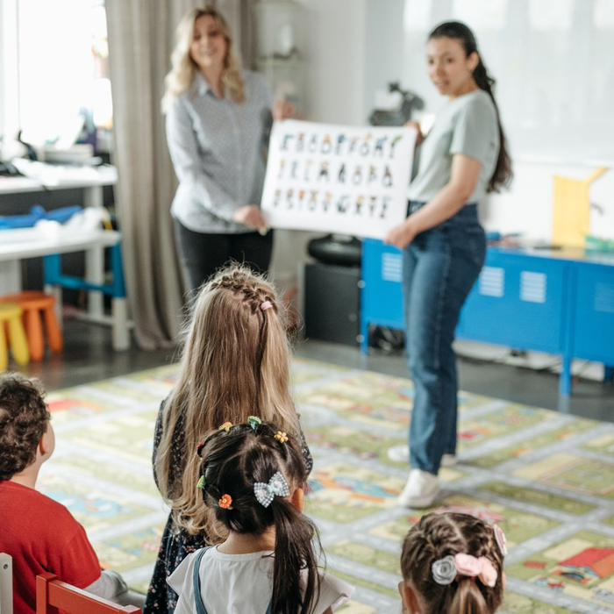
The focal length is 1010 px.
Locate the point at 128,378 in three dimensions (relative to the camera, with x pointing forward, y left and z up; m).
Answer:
(4.79, 0.85, -0.34)

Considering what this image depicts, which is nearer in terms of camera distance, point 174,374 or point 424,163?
point 424,163

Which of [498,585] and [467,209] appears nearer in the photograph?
[498,585]

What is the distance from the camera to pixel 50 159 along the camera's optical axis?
584 cm

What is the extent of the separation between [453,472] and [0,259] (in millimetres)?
2423

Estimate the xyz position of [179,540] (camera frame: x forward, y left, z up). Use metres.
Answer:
(1.96, 0.25, -0.45)

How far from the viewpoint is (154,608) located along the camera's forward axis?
2.05m

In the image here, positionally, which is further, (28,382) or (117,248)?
(117,248)

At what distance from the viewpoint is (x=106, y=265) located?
6.25 meters

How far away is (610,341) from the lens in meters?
4.44

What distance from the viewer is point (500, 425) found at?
408 cm

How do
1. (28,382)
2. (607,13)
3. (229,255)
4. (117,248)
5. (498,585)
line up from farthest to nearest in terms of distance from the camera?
1. (117,248)
2. (607,13)
3. (229,255)
4. (28,382)
5. (498,585)

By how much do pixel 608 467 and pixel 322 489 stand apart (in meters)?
1.05

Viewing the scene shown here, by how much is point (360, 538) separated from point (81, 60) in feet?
13.4

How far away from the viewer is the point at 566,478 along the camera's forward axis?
3490mm

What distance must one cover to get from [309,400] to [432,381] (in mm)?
1286

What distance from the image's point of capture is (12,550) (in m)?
1.71

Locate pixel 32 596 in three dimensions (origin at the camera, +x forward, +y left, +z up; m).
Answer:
(1.75, 0.48, -0.50)

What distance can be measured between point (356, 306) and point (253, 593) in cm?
392

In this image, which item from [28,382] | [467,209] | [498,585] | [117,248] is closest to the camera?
[498,585]

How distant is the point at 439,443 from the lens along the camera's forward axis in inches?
126

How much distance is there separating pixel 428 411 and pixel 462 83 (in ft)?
3.38

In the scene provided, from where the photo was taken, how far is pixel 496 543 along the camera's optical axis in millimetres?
1305
